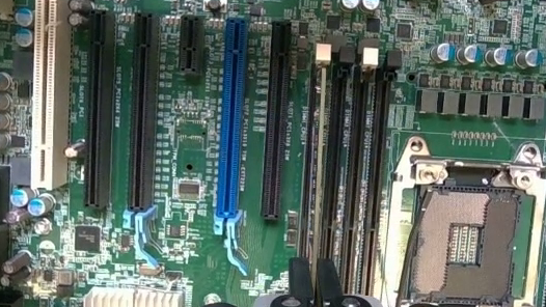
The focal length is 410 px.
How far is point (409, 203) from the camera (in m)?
0.197
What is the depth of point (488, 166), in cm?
19.0
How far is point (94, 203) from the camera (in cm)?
18.6
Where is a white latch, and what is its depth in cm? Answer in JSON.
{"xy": [325, 54], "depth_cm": 17.4}
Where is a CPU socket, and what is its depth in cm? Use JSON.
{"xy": [468, 236], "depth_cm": 19.8}
